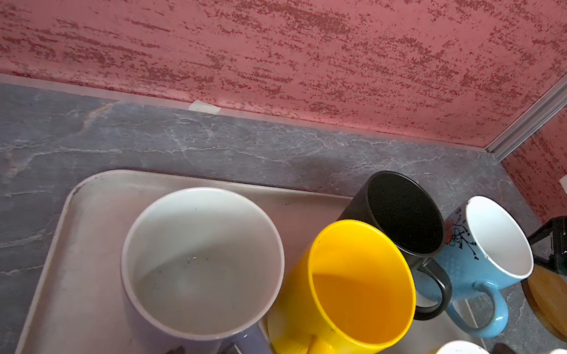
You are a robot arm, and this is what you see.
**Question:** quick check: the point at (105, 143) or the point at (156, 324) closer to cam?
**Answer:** The point at (156, 324)

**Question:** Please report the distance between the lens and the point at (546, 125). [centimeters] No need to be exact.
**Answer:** ~55 centimetres

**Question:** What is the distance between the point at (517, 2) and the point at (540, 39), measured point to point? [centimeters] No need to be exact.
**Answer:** ~11 centimetres

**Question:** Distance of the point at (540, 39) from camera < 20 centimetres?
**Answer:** No

